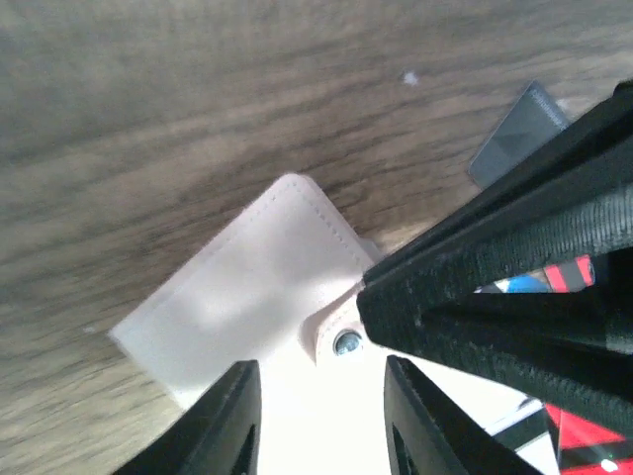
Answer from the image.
> Could you estimate how far pixel (22, 138) is from the camera? Give it in inches.
4.4
> What's the camera depth reading for pixel (302, 225)? Give it in inches.
4.7
> Would pixel (265, 200) be farther from the viewpoint than pixel (382, 188)? Write 1 for yes and 0 for no.
0
> Checking: how far is pixel (395, 37) from my camera right now? Give it in inches.
5.7
> Would you say pixel (363, 419) lies more than 2.8 in from where the camera is? Write 1 for yes and 0 for no.
1
> Compute the norm of the vector from pixel (265, 200) to pixel (395, 37). Give it in inches.
3.3
